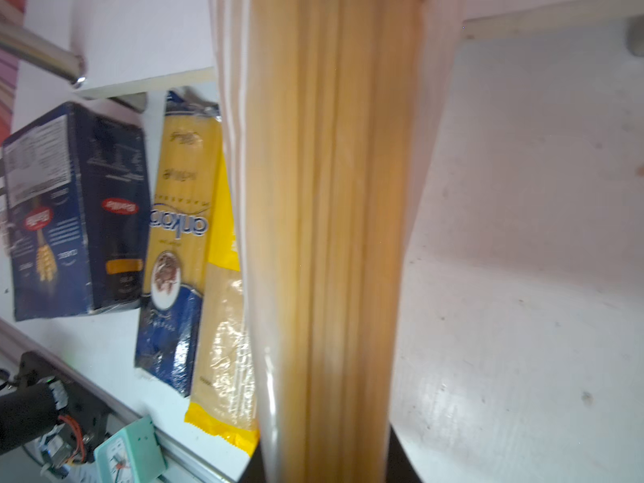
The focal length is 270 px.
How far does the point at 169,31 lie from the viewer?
244 millimetres

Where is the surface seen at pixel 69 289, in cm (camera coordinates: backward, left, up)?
(-27.2, 25.0, -4.4)

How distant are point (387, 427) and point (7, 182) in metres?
0.46

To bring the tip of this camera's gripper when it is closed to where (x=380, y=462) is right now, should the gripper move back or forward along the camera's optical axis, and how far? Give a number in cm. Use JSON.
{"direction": "back", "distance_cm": 3.7}

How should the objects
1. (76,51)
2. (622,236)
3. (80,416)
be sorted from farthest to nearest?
(80,416), (76,51), (622,236)

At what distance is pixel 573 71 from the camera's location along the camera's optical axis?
17.8 cm

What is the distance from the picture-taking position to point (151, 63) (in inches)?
9.84

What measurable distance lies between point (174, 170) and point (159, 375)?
198 millimetres

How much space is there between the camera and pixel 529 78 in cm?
18.8

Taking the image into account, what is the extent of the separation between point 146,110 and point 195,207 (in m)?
0.16

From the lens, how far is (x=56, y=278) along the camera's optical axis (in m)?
0.28

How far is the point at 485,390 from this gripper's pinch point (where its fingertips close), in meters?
0.16

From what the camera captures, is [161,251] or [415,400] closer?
[415,400]

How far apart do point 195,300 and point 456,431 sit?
249 mm

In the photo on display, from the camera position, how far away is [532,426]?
0.590ft

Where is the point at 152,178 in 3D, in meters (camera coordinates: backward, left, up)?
(-0.332, 0.206, 0.072)

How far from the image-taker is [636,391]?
161mm

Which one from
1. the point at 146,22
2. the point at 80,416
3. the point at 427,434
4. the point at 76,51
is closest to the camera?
the point at 427,434

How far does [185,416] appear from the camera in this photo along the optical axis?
27.4 centimetres

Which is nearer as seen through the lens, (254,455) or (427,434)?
(254,455)

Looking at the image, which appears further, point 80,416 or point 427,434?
point 80,416

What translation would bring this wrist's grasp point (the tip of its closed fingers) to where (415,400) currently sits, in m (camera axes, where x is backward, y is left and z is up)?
(-0.114, -0.070, -0.064)

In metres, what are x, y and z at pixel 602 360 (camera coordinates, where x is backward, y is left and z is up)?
(-0.167, -0.177, -0.070)

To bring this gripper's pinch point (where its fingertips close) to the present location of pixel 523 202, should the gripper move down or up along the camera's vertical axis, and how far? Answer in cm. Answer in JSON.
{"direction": "up", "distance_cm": 7.6}

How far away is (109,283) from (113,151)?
0.441 feet

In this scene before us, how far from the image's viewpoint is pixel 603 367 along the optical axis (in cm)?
16.7

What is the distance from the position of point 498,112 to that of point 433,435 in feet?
0.75
